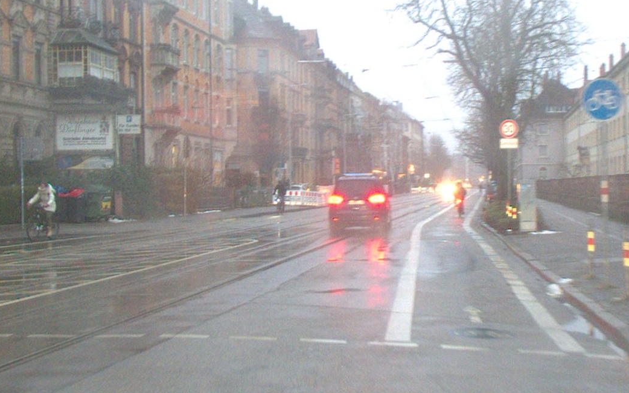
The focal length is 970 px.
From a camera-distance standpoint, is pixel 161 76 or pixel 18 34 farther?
pixel 161 76

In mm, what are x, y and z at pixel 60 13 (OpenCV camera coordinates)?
(-12563, -8664, 49319)

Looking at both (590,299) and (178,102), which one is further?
(178,102)

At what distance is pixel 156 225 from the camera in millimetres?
38424

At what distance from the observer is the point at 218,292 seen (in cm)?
1408

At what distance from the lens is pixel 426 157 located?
33.7m

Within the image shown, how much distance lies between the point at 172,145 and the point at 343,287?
5230cm

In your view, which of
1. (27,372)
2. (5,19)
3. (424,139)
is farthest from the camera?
(5,19)

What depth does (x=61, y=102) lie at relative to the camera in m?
48.6

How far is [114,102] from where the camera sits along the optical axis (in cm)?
5157

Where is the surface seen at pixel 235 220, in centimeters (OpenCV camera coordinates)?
(-551, 160, 6910)

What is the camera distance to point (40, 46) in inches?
1897

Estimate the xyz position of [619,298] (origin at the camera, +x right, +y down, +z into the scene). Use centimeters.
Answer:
(393, 125, 1233)

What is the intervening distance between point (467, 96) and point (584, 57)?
19.5m

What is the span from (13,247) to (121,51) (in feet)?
85.0

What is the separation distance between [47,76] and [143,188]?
905 cm

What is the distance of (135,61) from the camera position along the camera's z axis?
5968cm

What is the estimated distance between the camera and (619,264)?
13877mm

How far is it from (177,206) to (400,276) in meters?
33.5

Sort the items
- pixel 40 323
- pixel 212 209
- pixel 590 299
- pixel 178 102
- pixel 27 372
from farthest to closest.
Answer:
pixel 178 102, pixel 212 209, pixel 590 299, pixel 40 323, pixel 27 372

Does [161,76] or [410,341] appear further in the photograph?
[161,76]

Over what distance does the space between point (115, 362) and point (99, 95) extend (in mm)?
42685

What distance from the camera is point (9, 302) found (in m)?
13.4
